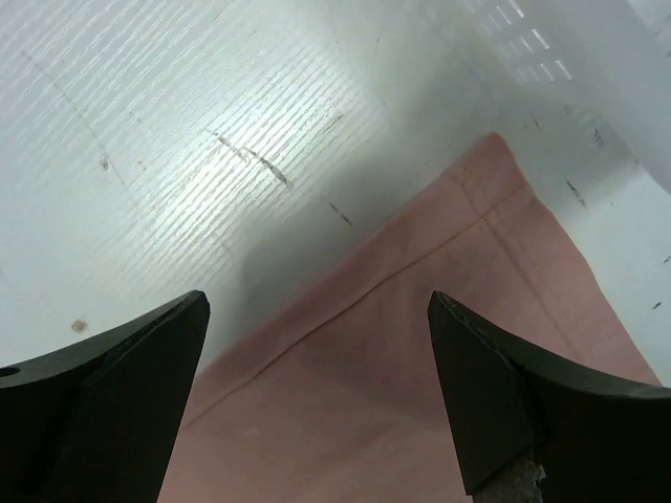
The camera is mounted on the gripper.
the pink hem at x=419, y=346 left/right of gripper: right
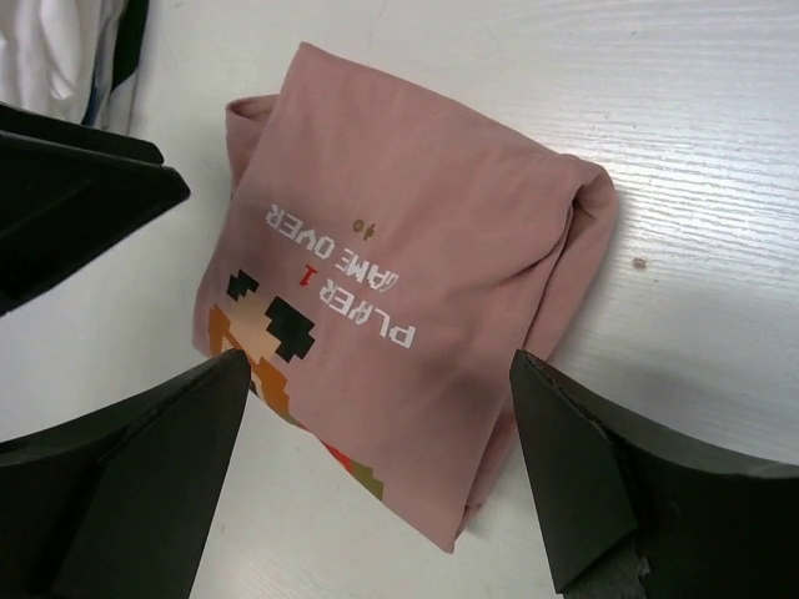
the pink t-shirt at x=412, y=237 left/right of gripper: right
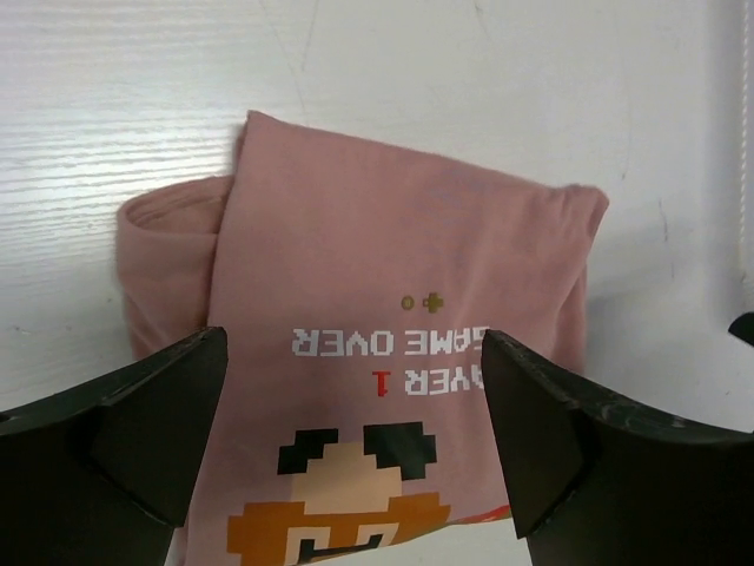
the pink t-shirt at x=401, y=270 left/right of gripper: right
